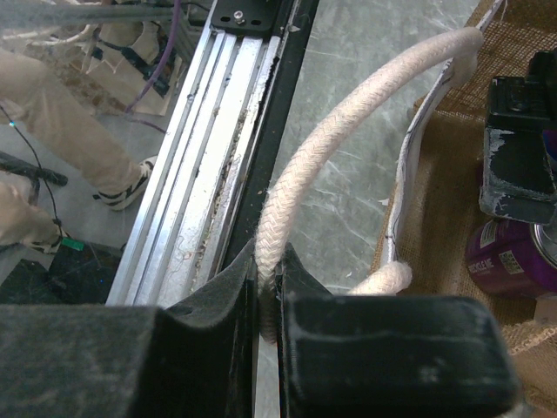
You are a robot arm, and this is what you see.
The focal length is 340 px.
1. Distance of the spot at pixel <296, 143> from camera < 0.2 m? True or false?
False.
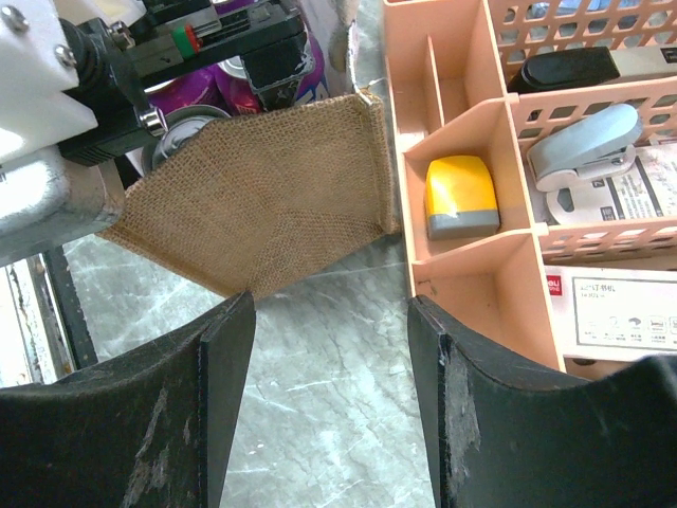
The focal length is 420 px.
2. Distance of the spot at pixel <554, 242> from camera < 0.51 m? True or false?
True.
